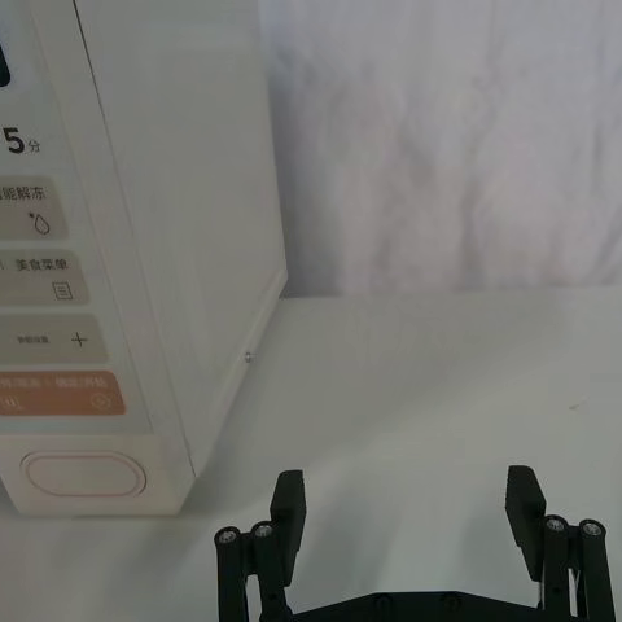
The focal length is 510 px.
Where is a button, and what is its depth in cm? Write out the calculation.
Location: (86, 474)
Opposite edges: (26, 474), (144, 474)
Size in the image = 144 - 26 = 118 px
Physical size ≈ 5.6 cm
Distance from the camera = focal length × physical size / size in the image = 510 × 5.6 / 118 = 24.2 cm
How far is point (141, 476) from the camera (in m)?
0.243
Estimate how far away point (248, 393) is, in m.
0.374
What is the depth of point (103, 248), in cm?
18.9
